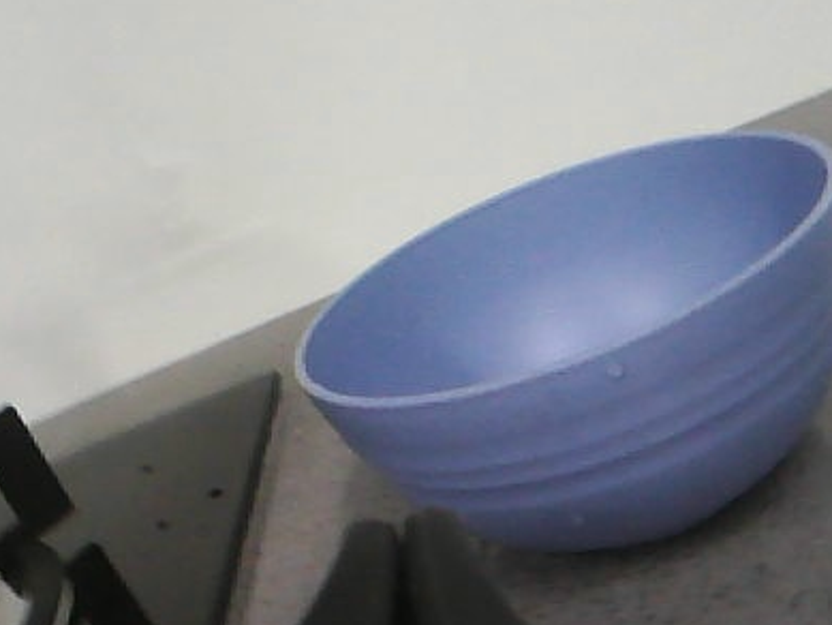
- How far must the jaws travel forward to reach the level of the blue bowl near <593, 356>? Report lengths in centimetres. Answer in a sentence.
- The gripper's remaining advance to be level with the blue bowl near <593, 356> is 9.3 centimetres.
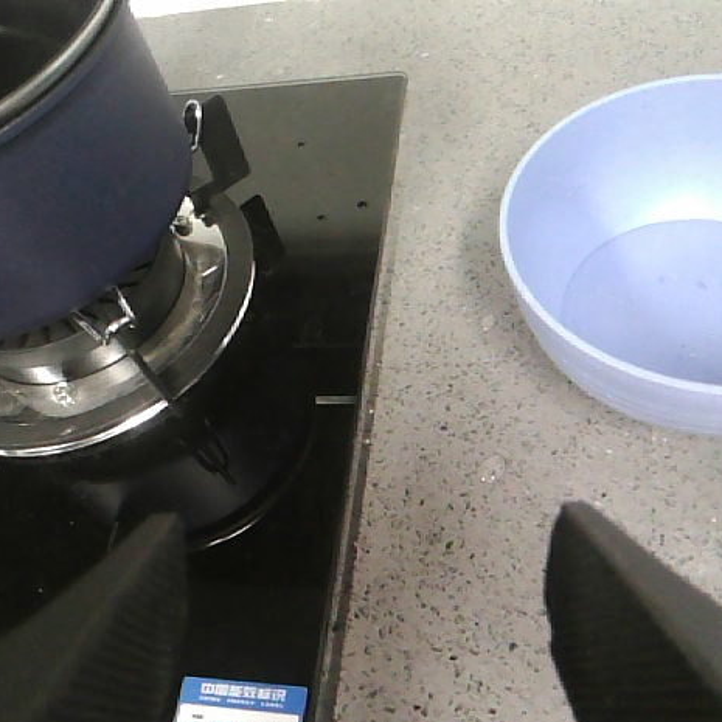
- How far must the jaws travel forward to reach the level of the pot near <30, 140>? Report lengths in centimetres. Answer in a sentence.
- The gripper's remaining advance to be level with the pot near <30, 140> is 15.9 centimetres.
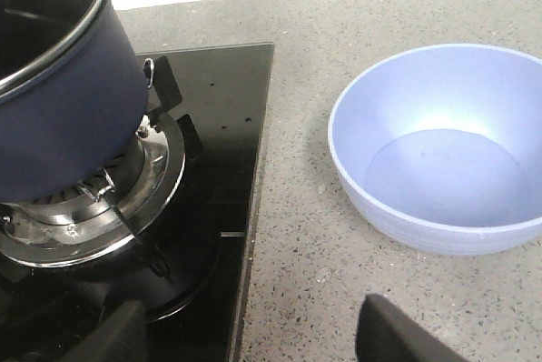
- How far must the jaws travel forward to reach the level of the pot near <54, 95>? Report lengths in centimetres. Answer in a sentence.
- The gripper's remaining advance to be level with the pot near <54, 95> is 16.1 centimetres.
